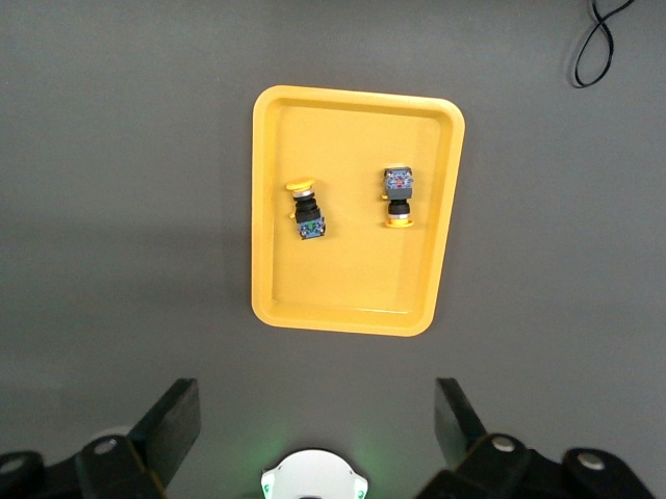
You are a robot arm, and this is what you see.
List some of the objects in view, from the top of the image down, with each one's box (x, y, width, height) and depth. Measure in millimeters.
black cable: [573, 0, 62, 88]; 481 mm
yellow plastic tray: [252, 86, 212, 250]; 595 mm

